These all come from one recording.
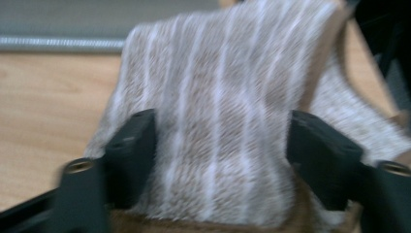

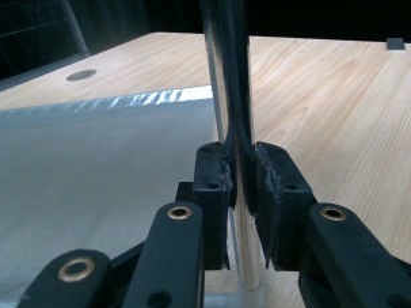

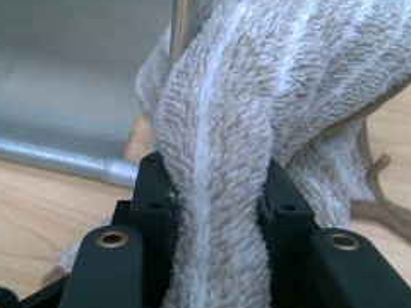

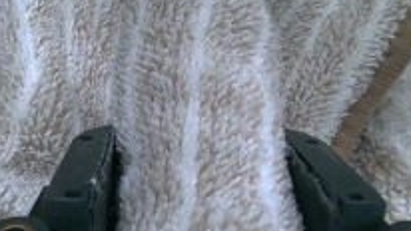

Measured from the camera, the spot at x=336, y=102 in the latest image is 11.4 cm away.
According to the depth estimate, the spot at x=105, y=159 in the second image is 27.4 cm from the camera.
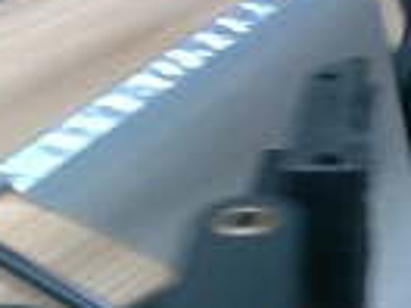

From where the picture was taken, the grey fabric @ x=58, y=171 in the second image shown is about 26.9 cm away.
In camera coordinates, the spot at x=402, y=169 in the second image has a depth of 20.8 cm.
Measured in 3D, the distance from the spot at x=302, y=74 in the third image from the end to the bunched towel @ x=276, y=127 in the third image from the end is 1.5 cm.
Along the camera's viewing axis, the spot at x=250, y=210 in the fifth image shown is 7.5 cm out.
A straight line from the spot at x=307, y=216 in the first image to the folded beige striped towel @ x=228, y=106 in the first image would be 5.7 cm long.
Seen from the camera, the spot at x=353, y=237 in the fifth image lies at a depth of 7.9 cm.
